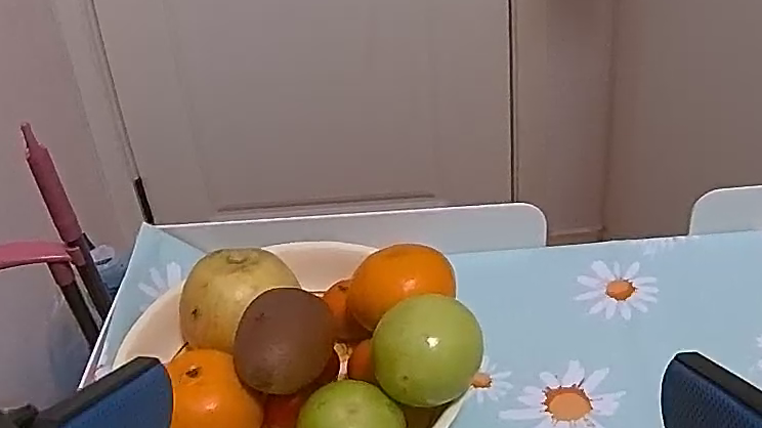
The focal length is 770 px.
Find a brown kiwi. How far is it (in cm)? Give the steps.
Location: (286, 332)
Edges: (237, 330), (331, 352)
Size in pixels = sqrt((331 - 237)^2 + (352 - 330)^2) = 97 px
Real size: about 4.8 cm
Depth = focal length * real size / size in pixels = 770 * 4.8 / 97 = 38.1 cm
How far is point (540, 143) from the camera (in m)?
1.491
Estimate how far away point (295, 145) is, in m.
1.472
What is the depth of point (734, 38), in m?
0.817
